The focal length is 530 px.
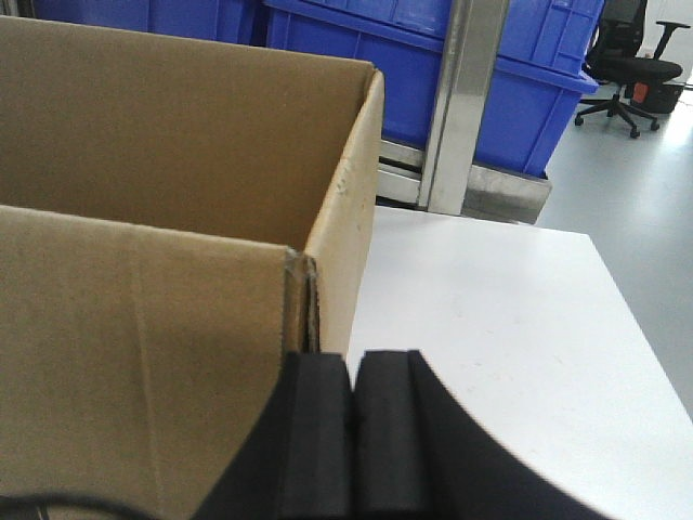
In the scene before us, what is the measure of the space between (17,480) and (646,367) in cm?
53.4

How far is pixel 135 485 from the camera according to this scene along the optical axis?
7.55 inches

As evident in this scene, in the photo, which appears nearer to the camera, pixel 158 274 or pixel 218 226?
pixel 158 274

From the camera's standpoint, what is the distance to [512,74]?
28.95 inches

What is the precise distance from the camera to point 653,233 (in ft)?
8.28

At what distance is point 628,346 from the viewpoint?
56.1 cm

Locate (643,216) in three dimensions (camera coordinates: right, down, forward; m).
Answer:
(1.470, -0.132, 2.688)

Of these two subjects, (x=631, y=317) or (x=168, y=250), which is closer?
(x=168, y=250)

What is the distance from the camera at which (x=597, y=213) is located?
2675 mm

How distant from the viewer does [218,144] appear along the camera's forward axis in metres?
0.42

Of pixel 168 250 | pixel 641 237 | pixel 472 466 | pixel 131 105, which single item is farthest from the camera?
pixel 641 237

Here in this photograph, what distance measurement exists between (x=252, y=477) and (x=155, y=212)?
419 mm

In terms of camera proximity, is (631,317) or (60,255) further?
(631,317)

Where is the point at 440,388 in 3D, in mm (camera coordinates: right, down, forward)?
(16, 25, 94)

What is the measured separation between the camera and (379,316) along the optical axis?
0.56m

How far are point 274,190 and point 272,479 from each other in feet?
1.24

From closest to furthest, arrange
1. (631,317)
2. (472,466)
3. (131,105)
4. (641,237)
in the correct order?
(472,466) < (131,105) < (631,317) < (641,237)

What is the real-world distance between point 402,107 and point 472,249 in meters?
0.23

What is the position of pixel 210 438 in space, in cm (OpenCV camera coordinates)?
(-4.4, 6.3, 17.5)

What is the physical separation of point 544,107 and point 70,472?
0.74 metres

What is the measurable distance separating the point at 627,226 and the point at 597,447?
240.9 cm

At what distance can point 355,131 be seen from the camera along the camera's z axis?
0.26 metres

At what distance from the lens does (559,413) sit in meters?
0.47
